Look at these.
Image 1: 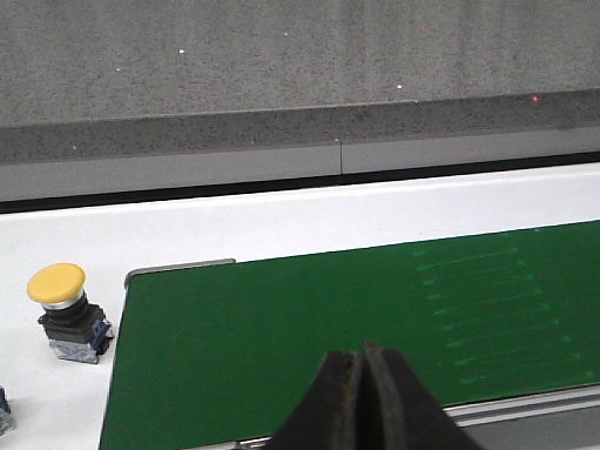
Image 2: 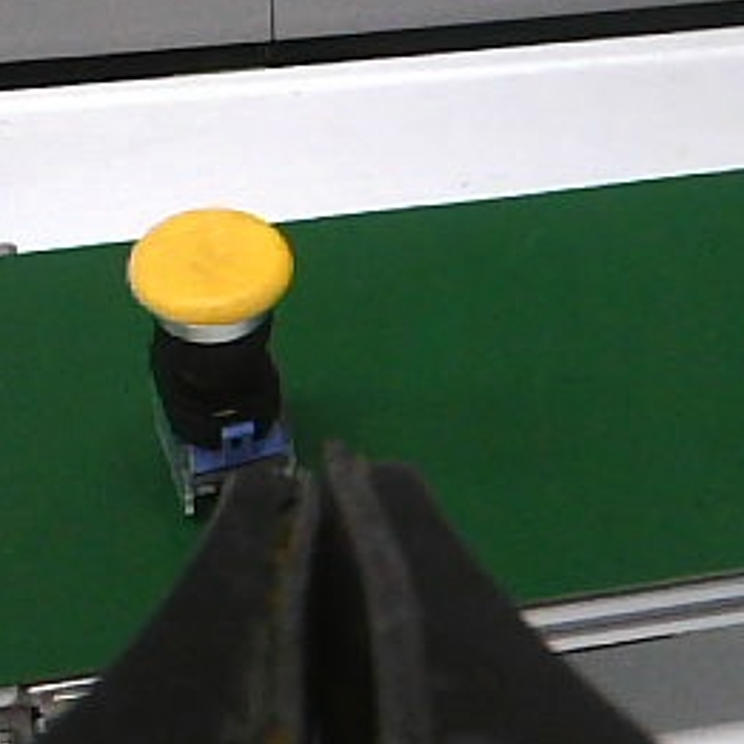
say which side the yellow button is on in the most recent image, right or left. Left.
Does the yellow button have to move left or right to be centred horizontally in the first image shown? Right.
